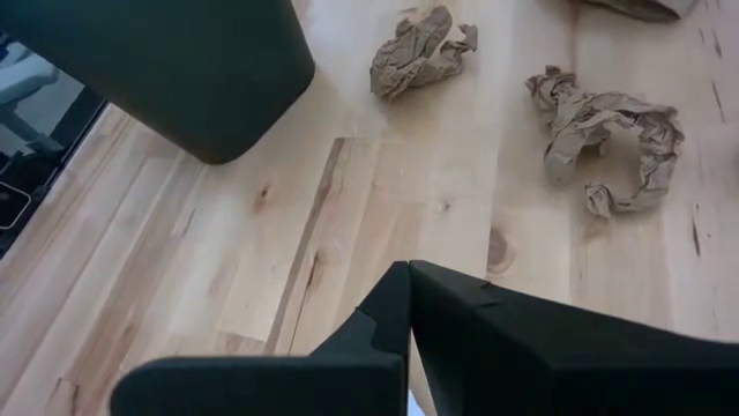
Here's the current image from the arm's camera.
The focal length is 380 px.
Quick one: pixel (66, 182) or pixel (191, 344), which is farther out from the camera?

pixel (66, 182)

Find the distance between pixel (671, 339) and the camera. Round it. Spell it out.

five centimetres

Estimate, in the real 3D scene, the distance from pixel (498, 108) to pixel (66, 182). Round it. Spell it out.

forty-eight centimetres

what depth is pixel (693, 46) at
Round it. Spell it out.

twenty-four centimetres

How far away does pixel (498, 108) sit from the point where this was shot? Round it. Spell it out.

twenty-seven centimetres

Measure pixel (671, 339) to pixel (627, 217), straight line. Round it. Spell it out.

nineteen centimetres

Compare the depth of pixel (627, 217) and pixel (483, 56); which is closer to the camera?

pixel (627, 217)

